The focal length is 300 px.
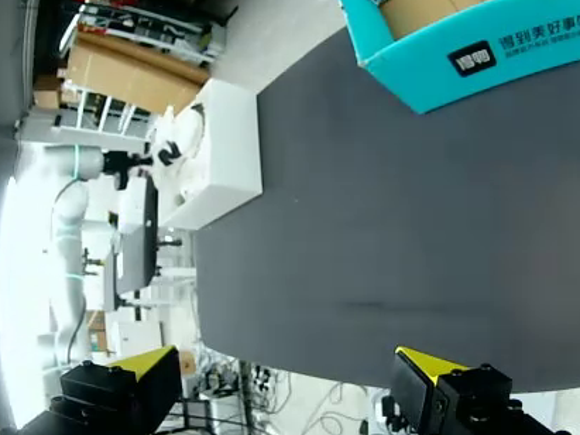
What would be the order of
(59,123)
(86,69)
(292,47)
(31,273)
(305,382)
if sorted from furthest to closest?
(59,123)
(31,273)
(86,69)
(292,47)
(305,382)

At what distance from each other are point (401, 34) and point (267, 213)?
1.561 ft

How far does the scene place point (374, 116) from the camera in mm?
485

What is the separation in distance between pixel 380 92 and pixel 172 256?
2.749m

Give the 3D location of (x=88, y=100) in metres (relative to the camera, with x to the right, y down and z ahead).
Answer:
(-3.278, -2.006, 3.831)

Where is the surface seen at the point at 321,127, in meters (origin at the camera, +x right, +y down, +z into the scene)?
(0.062, -0.182, 0.583)

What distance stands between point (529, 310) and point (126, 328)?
3982 millimetres

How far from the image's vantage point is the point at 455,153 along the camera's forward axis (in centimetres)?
37.0

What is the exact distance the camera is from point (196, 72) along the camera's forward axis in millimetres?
3241

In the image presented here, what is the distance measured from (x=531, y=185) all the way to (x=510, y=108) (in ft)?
0.366

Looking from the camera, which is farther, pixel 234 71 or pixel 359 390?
pixel 234 71

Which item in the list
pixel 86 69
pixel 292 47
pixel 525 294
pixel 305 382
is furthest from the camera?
pixel 86 69

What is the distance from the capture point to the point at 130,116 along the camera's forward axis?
417.2 centimetres

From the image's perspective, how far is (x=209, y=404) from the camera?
5.599 ft

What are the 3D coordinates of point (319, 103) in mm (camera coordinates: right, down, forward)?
(61, -239, 593)

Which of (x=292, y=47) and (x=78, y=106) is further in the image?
(x=78, y=106)

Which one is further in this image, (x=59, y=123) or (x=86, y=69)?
(x=59, y=123)

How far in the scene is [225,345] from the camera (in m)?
0.771

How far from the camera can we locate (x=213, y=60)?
10.830ft

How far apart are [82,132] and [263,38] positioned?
12.613 ft

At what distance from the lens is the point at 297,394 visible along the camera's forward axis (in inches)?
61.24

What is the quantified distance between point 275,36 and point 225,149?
7.232ft

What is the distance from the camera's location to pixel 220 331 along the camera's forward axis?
0.795 m
